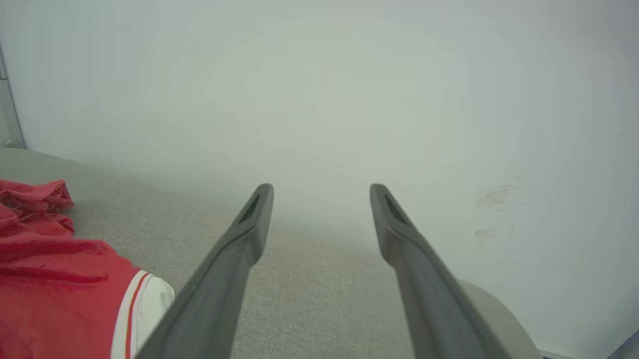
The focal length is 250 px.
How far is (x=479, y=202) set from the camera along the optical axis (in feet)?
1.765

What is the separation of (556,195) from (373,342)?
0.529 m

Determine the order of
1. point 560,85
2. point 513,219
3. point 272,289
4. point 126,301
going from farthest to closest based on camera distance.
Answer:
point 513,219 > point 560,85 > point 272,289 > point 126,301

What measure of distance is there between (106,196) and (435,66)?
0.648 metres

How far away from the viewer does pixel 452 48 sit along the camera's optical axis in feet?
1.494

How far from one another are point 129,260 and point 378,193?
322mm

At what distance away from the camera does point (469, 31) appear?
0.442 meters

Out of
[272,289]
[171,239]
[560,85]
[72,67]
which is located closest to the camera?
[272,289]

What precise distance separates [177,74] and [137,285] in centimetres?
50.5

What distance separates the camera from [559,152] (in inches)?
18.72

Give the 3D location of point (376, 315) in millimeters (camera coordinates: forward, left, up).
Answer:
(308, -75, -179)

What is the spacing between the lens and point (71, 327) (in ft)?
0.683

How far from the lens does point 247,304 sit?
0.278m

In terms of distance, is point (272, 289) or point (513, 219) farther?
point (513, 219)

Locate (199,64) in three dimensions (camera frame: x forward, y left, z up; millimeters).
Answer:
(552, 273, 260)

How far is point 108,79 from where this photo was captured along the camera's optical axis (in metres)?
0.607

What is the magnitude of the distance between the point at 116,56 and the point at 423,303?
2.678 ft

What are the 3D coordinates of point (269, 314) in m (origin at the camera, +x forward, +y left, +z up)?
(0.273, 0.056, -0.158)

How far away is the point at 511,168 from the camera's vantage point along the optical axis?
19.80 inches

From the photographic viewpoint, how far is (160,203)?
425 millimetres

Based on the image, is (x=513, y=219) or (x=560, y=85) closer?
(x=560, y=85)

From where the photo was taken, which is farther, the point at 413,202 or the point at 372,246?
the point at 372,246

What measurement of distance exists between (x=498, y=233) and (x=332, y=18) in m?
0.600
